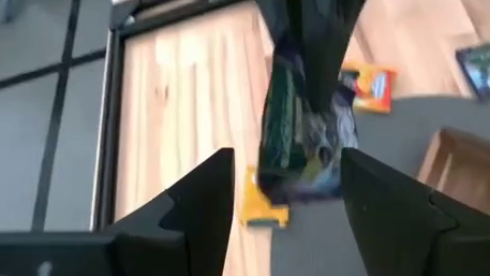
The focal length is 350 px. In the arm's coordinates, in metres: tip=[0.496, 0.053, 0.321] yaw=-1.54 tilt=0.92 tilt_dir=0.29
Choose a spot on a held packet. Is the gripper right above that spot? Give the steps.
Held packet: pixel (303, 128)
Where the gripper would land: (305, 186)
Error right in the picture ~ 0.002 m
Error up in the picture ~ 0.022 m
Picture right, in the arm's axes = (cos(yaw), sin(yaw)) = (cos(-1.54), sin(-1.54)) = (0.031, -1.000)
Picture up, in the arm's axes = (-sin(yaw), cos(yaw)) = (1.000, 0.031)
Move = error right * picture right + error up * picture up = 0.002 * (0.031, -1.000) + 0.022 * (1.000, 0.031) = (0.022, -0.001) m
Target = tip + move = (0.496, 0.053) + (0.022, -0.001) = (0.518, 0.052) m
Length of the move = sqrt(0.022**2 + (-0.001)**2) = 0.022 m
Lined up (within 0.02 m)? 0.022 >= 0.02, so no
